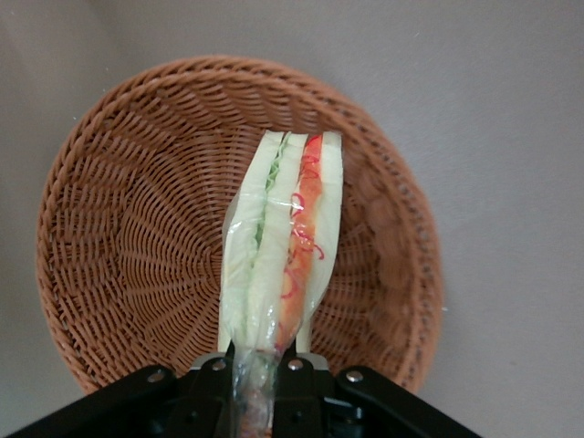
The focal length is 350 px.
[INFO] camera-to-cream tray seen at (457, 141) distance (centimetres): Not in view.
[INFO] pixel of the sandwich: (274, 237)
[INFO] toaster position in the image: No toaster in view.
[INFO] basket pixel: (119, 265)
